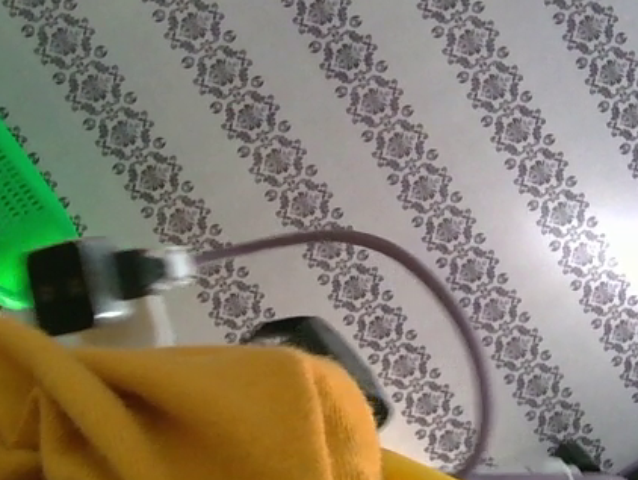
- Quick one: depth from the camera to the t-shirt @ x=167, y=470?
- 7.2 cm
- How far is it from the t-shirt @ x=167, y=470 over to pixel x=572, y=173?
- 74.5 cm
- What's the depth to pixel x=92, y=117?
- 69.6 cm
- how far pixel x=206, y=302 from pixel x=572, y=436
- 51.1 cm
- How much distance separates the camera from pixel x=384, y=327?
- 73.8 cm
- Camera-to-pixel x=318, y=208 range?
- 71.9 cm
